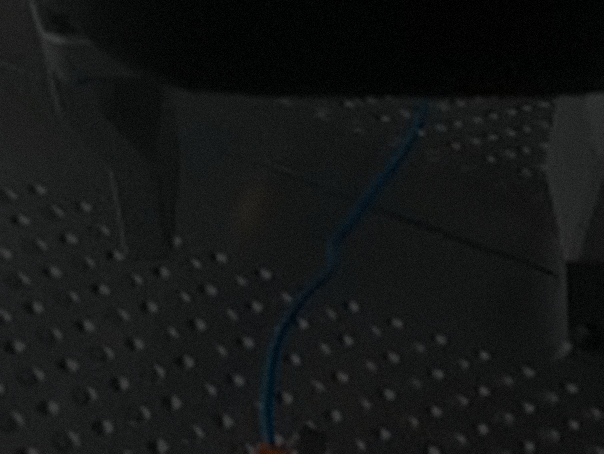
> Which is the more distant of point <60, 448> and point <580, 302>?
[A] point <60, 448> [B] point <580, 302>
[B]
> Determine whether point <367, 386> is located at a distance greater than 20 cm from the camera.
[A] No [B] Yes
[B]
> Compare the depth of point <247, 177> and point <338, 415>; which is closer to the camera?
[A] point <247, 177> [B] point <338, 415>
[B]
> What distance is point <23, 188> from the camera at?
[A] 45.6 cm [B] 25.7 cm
[A]
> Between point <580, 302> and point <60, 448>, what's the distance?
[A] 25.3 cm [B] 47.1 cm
[A]
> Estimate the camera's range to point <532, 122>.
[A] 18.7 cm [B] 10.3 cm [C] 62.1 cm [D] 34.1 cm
[C]
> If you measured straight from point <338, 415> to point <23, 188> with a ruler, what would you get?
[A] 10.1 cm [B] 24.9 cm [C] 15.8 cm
[C]
